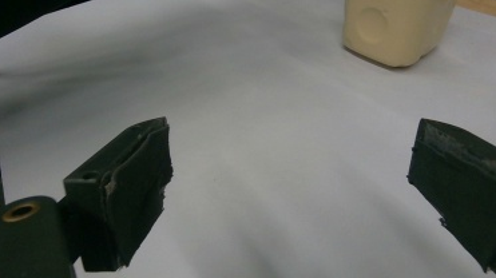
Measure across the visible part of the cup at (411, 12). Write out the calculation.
Real span ≈ 9.8 cm
Edges: (345, 12), (452, 12)
Span in the image = 452 - 345 = 107 px
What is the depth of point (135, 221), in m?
0.073
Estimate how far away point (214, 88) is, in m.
0.289
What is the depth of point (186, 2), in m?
0.451
